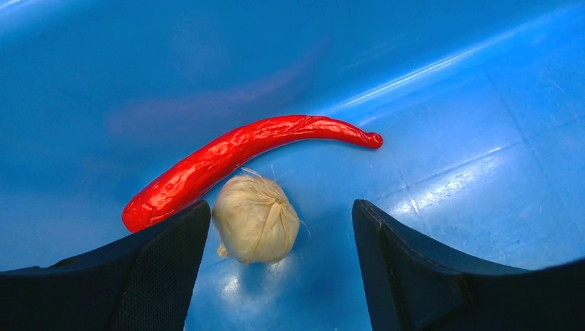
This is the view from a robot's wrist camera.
Prompt: In which direction and by how much should the end effector translate sideways to align with the red chili seen at (x=187, y=181)? In centimetres, please. Round it.
Response: About 5 centimeters to the left.

Prompt: Say whether the blue tub seen at (x=134, y=76) is less than 10 centimeters from the pincer tips. Return a boolean.
Response: True

Prompt: Relative to the hand, does the garlic bulb seen at (x=256, y=222) fall on the left or right?
Response: Left, no doubt.

Prompt: Is the gripper going to be short of the red chili seen at (x=187, y=181) even after moving 1 centimeter in the direction it points? Return a boolean.
Response: True

